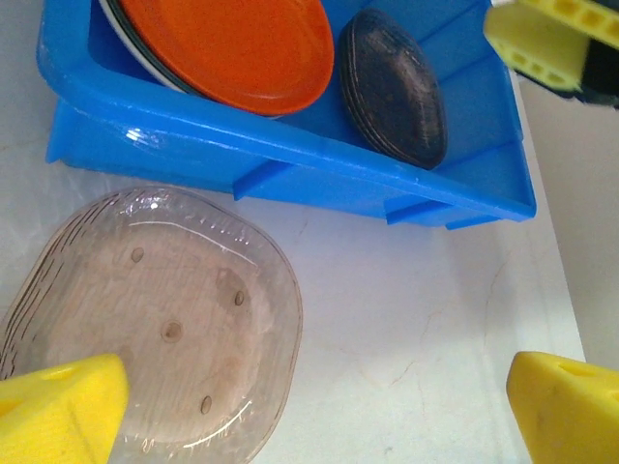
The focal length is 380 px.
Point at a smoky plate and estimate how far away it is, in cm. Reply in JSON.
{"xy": [163, 319], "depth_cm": 20.6}
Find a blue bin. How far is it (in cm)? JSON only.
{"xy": [320, 163], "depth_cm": 17.7}
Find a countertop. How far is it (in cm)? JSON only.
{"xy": [417, 319], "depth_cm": 34.9}
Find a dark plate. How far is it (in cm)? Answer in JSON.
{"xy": [392, 86], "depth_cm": 36.5}
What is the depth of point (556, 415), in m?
0.076
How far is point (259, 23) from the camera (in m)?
0.262
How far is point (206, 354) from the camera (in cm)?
21.6
